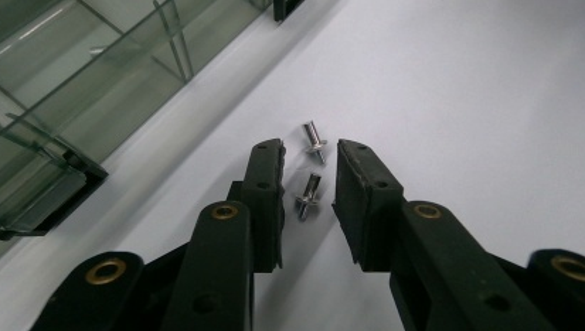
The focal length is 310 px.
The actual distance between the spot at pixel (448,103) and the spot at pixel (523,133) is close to 0.036 m.
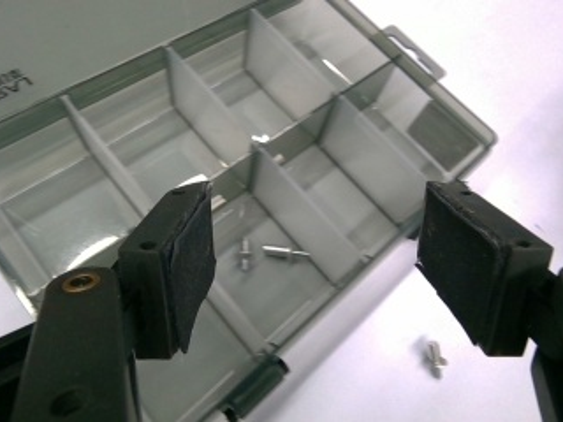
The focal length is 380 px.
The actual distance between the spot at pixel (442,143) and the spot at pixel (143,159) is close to 0.155 m.
